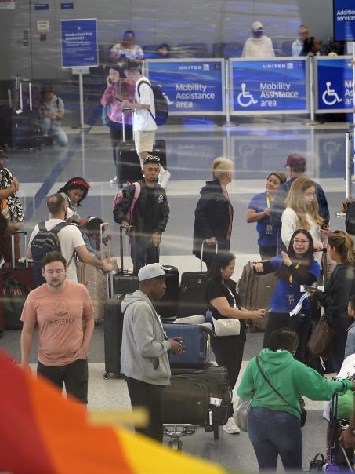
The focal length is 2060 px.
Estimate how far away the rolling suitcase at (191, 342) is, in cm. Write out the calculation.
Edge pixels: (165, 332), (210, 332)
Actual size ≈ 30.4 cm
Size in the image = 210 - 165 = 45 px
Distance = focal length · actual size / size in the image = 2060 · 30.4 / 45 = 1391.6 cm
